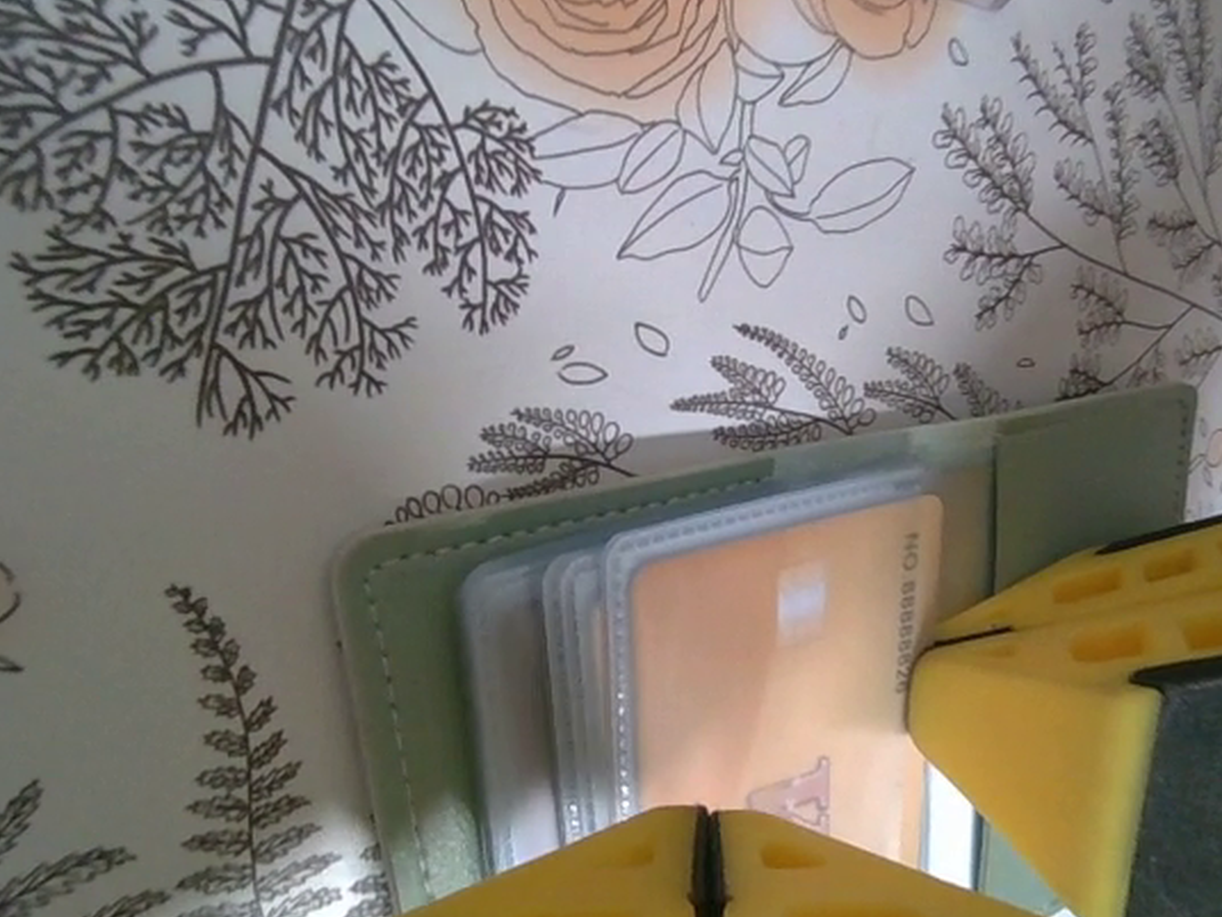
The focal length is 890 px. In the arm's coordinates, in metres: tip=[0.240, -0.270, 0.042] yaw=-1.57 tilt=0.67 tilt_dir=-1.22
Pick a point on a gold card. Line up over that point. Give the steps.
Gold card: at (778, 642)
Where the gripper would land: (607, 771)
Gap right in the image ≈ 0.026 m
Gap up in the image ≈ 0.011 m
Image right, in the arm's axes = (cos(yaw), sin(yaw)) = (cos(-1.57), sin(-1.57)) = (0.001, -1.000)
Image up, in the arm's axes = (-sin(yaw), cos(yaw)) = (1.000, 0.001)
Move = gap right · image right + gap up · image up = 0.026 · (0.001, -1.000) + 0.011 · (1.000, 0.001) = (0.011, -0.026) m
New position = tip + move = (0.240, -0.270) + (0.011, -0.026) = (0.251, -0.296) m
Length of the move = √(0.011² + (-0.026)²) = 0.028 m
Lined up before the move (within 0.02 m)? 0.028 ≥ 0.02, so no
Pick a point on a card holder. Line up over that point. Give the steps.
Card holder: at (1061, 477)
Where the gripper would land: (607, 771)
Gap right in the image ≈ 0.095 m
Gap up in the image ≈ 0.025 m
Image right, in the arm's axes = (cos(yaw), sin(yaw)) = (cos(-1.57), sin(-1.57)) = (0.001, -1.000)
Image up, in the arm's axes = (-sin(yaw), cos(yaw)) = (1.000, 0.001)
Move = gap right · image right + gap up · image up = 0.095 · (0.001, -1.000) + 0.025 · (1.000, 0.001) = (0.025, -0.095) m
New position = tip + move = (0.240, -0.270) + (0.025, -0.095) = (0.265, -0.365) m
Length of the move = √(0.025² + (-0.095)²) = 0.098 m
Lined up before the move (within 0.02 m)? 0.098 ≥ 0.02, so no
